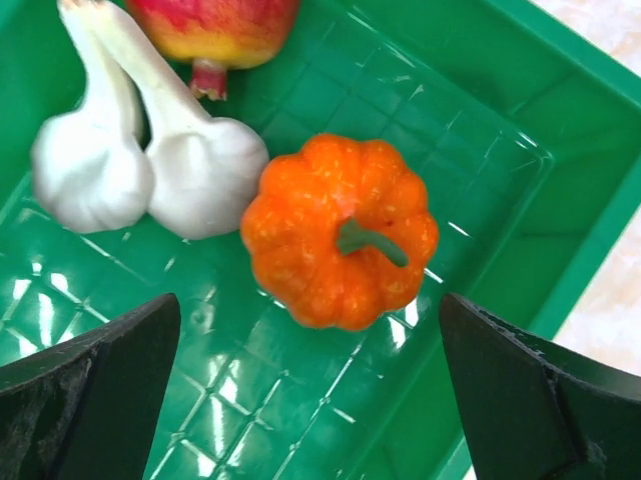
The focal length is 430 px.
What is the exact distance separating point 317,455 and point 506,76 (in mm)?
204

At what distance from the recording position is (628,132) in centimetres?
17.6

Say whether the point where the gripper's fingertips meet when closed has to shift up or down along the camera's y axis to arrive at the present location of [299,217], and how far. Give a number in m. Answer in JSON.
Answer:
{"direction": "up", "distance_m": 0.030}

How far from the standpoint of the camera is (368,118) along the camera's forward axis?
222 mm

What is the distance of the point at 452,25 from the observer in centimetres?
18.7

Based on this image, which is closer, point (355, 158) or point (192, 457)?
point (355, 158)

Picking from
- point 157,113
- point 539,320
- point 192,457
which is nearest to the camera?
point 539,320

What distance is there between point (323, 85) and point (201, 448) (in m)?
0.194

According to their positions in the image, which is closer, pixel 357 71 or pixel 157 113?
pixel 157 113

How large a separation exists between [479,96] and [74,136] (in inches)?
7.67

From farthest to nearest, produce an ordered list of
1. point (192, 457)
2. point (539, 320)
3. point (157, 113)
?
point (192, 457) > point (157, 113) > point (539, 320)

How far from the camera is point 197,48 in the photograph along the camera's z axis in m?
0.172

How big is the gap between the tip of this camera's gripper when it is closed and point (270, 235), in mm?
33

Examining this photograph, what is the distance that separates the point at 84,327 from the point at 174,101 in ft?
0.396

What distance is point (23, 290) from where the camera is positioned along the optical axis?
21.4cm

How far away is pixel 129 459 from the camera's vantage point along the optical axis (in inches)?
4.23

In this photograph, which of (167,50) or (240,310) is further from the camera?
(240,310)

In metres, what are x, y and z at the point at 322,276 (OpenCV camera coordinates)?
(0.001, 0.014, 0.166)

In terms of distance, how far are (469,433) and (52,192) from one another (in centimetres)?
19.8

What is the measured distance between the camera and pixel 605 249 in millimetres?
164

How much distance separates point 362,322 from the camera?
174mm

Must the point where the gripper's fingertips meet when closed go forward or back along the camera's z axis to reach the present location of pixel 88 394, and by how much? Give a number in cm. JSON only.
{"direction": "back", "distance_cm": 6.1}

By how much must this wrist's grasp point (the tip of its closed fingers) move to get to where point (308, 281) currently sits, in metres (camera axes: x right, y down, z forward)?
(-0.001, -0.006, 0.017)

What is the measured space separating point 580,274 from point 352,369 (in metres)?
0.113

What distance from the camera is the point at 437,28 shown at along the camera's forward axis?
0.194 metres

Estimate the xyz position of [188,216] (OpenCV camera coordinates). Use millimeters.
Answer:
(-61, -11, 200)

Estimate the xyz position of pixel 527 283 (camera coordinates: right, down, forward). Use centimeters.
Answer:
(8.8, 1.8, 18.3)
